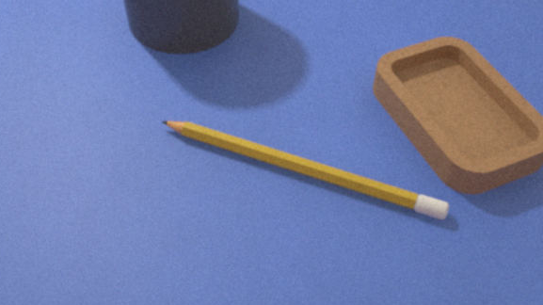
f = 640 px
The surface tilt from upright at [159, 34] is 1°.
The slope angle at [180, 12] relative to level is 89°.
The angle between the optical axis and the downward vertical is 41°.
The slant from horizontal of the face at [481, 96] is 1°.
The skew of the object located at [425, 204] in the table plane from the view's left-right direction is 22°.
